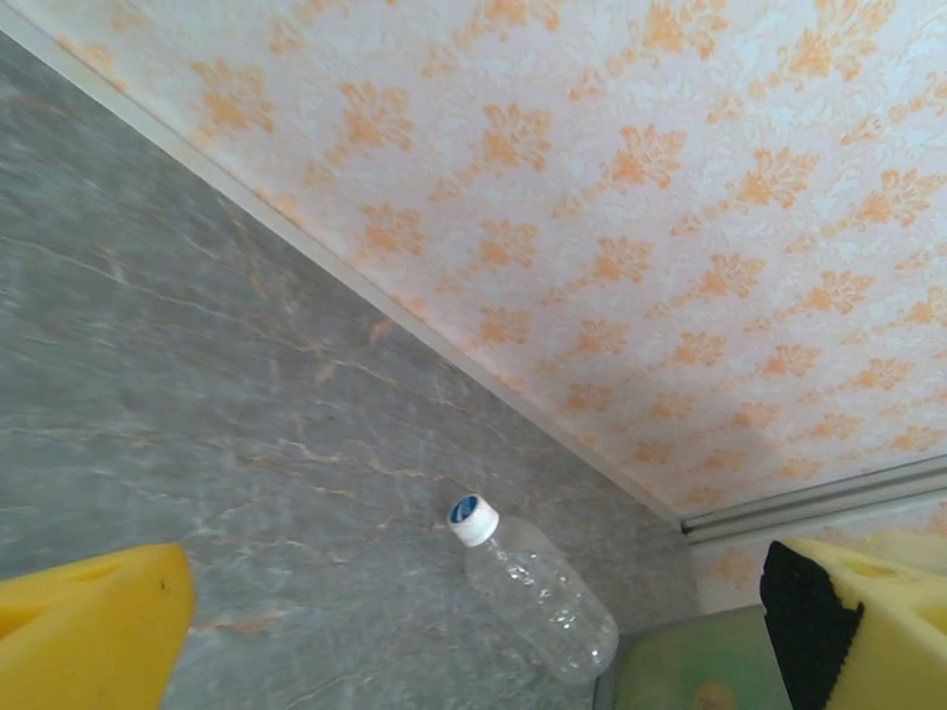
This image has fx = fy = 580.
The blue-and-white cap lies ahead of the gripper tips, along the gripper axis, by 23.5 centimeters.
